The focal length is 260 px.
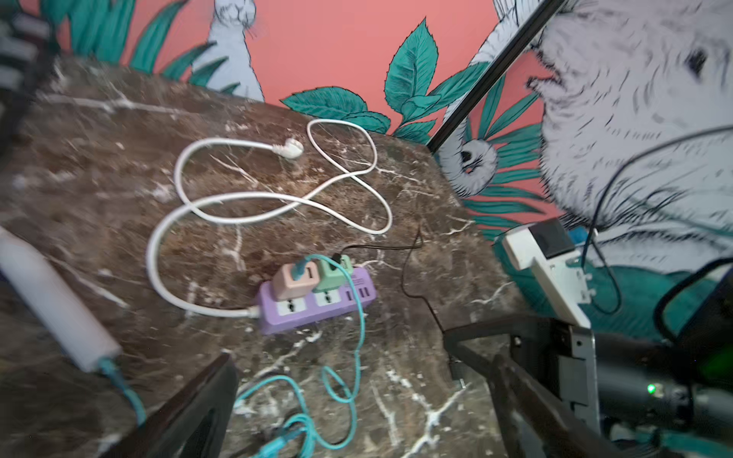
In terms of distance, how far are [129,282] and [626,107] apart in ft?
2.94

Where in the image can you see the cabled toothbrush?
(52, 302)

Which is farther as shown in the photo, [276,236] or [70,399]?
[276,236]

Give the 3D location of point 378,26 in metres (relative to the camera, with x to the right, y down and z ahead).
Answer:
(0.041, -0.396, 0.557)

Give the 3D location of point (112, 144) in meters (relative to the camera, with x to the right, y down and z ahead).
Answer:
(-0.321, -0.094, 0.332)

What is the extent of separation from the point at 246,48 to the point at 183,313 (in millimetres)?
463

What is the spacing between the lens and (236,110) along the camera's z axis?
48.8 cm

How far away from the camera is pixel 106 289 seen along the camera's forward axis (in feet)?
0.82

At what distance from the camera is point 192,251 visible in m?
0.31

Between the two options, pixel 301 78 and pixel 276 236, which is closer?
pixel 276 236

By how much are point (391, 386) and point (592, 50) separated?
0.80 metres

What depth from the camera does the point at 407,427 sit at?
1.051 ft

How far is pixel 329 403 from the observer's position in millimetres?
293

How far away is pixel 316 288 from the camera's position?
1.019 ft

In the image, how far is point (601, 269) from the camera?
0.58 meters

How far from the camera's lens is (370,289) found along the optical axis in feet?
1.22

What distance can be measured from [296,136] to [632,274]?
0.75 metres

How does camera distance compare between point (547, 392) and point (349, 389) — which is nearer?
point (547, 392)
